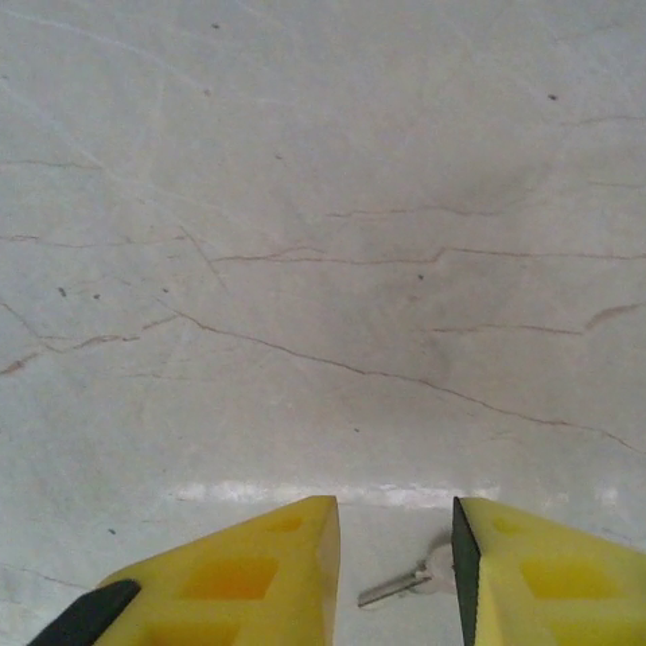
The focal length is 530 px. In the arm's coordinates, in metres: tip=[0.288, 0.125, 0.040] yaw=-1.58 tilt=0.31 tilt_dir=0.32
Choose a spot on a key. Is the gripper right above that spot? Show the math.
Key: at (408, 579)
Where the gripper would land: (408, 455)
Error right in the picture ≈ -0.001 m
Error up in the picture ≈ -0.033 m
Picture right, in the arm's axes = (cos(yaw), sin(yaw)) = (cos(-1.58), sin(-1.58)) = (-0.009, -1.000)
Picture up, in the arm's axes = (-sin(yaw), cos(yaw)) = (1.000, -0.009)
Move = error right × picture right + error up × picture up = -0.001 × (-0.009, -1.000) + (-0.033) × (1.000, -0.009) = (-0.033, 0.001) m
Target = tip + move = (0.288, 0.125) + (-0.033, 0.001) = (0.255, 0.126) m
Distance to move = √((-0.033)² + 0.001²) = 0.033 m
Lined up (within 0.02 m)? 0.033 ≥ 0.02, so no
